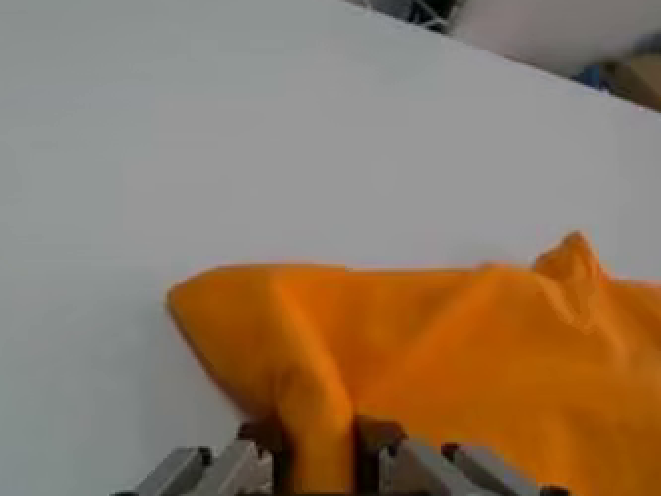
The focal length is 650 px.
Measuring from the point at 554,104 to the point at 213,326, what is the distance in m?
0.491

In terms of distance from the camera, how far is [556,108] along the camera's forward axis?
2.053 ft

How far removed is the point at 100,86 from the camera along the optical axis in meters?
0.334

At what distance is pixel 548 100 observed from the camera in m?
0.636

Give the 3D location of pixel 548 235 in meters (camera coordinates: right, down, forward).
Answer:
(0.141, -0.008, 0.435)

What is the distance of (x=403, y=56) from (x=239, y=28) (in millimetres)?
157

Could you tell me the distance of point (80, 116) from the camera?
0.309m

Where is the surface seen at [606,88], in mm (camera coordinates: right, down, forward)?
(927, -537, 2287)

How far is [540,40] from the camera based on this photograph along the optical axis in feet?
7.741

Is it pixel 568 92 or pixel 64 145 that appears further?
pixel 568 92

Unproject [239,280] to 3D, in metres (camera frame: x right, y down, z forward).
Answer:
(-0.037, 0.013, 0.262)

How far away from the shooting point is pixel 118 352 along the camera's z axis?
0.734ft

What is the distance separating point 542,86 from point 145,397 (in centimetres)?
55.7

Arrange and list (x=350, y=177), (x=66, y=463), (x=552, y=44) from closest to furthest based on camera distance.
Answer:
(x=66, y=463)
(x=350, y=177)
(x=552, y=44)

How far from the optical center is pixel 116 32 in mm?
378

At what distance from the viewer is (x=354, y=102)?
0.450 meters

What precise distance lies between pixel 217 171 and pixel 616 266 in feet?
0.909

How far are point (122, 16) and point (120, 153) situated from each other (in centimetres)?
13.6

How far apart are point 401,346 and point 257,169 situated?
125mm

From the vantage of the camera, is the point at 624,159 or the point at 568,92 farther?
the point at 568,92

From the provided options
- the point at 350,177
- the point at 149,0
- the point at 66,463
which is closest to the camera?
the point at 66,463

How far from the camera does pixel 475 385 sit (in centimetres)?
28.4

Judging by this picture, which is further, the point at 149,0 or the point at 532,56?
the point at 532,56
